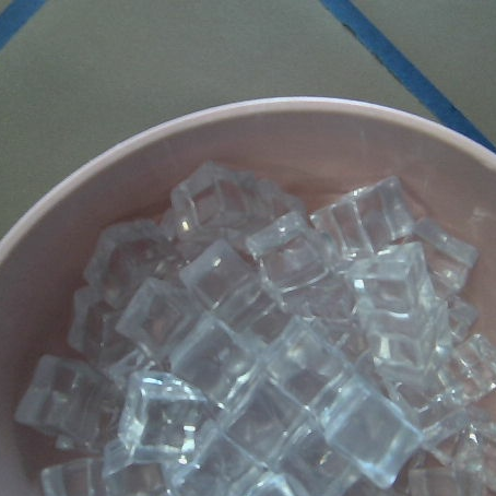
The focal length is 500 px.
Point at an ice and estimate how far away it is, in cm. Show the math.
Pixel: (162, 417)
Edge pixels: (152, 460), (173, 376)
Span in the image = sqrt((173 - 152)^2 + (460 - 376)^2) = 87 px
Real span: about 2.9 cm
Depth = focal length * real span / span in the image = 500 * 2.9 / 87 = 16.7 cm
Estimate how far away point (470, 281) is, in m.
0.182
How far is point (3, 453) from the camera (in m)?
0.162
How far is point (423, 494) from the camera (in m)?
0.187
